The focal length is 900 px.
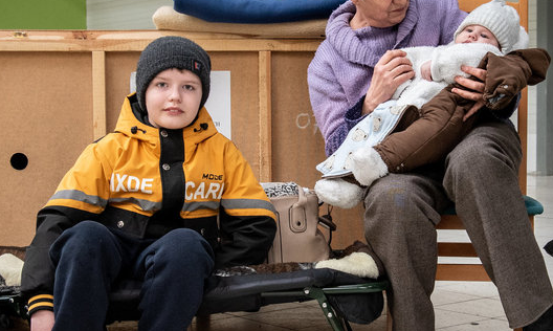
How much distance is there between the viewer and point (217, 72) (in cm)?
326

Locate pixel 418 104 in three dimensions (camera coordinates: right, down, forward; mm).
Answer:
(395, -170, 2492)

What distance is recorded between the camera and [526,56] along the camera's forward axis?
242 cm

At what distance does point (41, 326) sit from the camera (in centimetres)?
205

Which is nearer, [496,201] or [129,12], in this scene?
[496,201]

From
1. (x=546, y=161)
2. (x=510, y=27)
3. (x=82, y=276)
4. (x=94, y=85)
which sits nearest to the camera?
(x=82, y=276)

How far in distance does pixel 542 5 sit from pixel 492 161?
298 inches

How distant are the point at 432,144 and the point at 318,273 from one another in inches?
18.4

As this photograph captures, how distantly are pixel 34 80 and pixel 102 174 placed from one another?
1.12 m

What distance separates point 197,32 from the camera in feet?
10.6

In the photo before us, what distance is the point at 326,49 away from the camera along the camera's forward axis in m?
2.83

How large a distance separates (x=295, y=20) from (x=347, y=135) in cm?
68

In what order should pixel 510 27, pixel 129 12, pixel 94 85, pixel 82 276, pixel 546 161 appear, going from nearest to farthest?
pixel 82 276
pixel 510 27
pixel 94 85
pixel 546 161
pixel 129 12

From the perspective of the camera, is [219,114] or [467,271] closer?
[467,271]

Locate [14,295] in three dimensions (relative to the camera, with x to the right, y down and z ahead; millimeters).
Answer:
(-670, 334, 2291)

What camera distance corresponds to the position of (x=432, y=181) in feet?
7.72

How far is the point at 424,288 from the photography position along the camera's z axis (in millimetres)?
2243

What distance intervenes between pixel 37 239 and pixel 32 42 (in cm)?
128

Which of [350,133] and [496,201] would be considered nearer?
[496,201]

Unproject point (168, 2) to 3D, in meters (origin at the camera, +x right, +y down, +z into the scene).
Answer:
(-1.49, -2.24, 12.50)

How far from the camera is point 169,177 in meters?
2.34

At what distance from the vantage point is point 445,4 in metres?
2.80

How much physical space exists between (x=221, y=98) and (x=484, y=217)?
4.46ft
